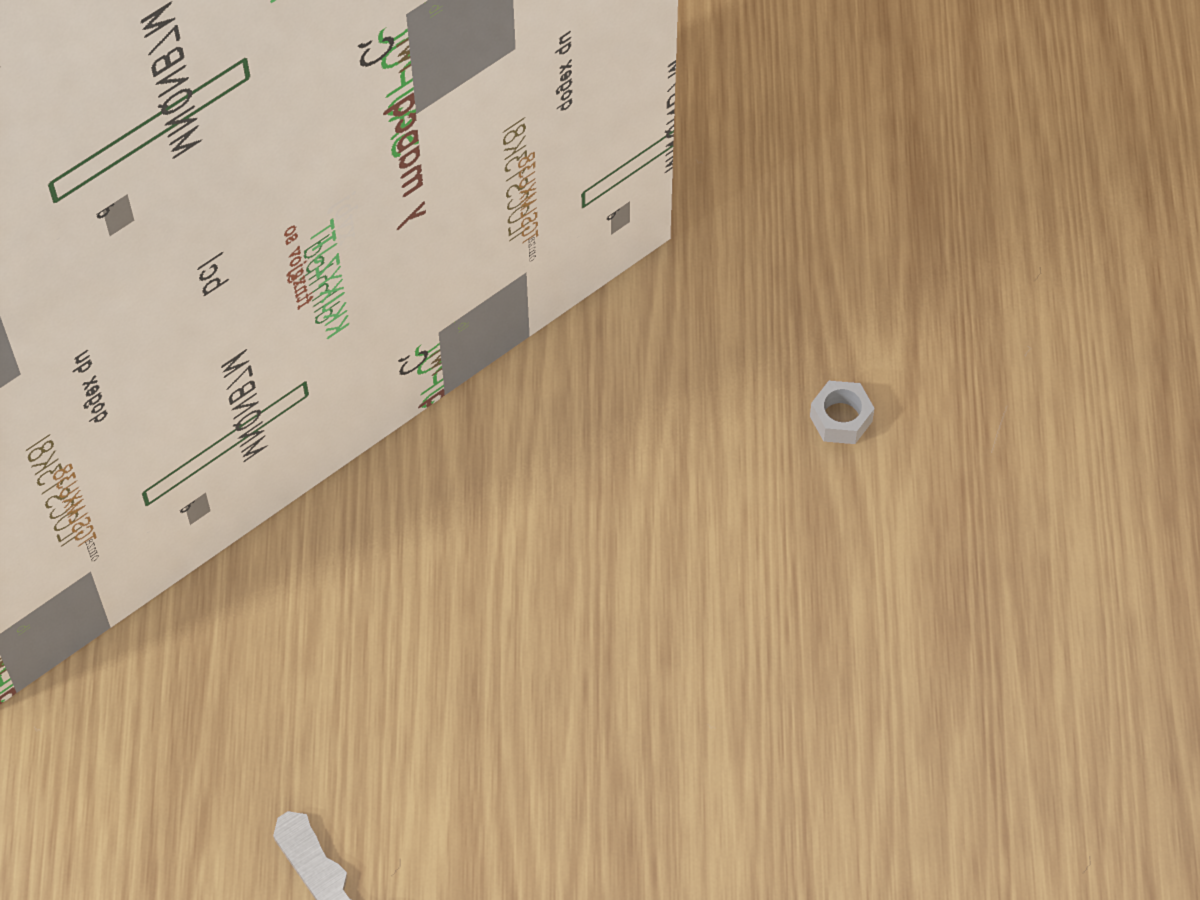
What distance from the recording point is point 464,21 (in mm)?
593

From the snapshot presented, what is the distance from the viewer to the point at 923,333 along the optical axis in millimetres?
719

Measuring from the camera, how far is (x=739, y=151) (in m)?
0.74

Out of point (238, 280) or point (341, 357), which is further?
point (341, 357)

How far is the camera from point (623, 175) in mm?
689

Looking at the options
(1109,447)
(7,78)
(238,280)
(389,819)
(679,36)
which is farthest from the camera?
(679,36)

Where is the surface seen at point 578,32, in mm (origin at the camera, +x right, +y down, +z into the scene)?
(-4, -87, 627)

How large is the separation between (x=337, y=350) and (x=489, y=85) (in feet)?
0.25

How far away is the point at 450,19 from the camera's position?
589mm

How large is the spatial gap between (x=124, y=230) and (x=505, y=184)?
11.3cm

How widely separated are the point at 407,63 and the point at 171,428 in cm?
9.9

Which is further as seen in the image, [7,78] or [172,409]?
[172,409]

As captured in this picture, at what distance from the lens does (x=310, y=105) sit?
1.896ft

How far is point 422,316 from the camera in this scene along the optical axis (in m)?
0.67

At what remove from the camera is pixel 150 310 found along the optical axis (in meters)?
0.59

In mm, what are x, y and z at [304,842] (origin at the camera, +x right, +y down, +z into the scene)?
(-65, 86, 655)

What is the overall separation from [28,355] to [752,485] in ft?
0.63

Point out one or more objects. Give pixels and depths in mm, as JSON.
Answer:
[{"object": "nut", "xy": [848, 397], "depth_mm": 707}]
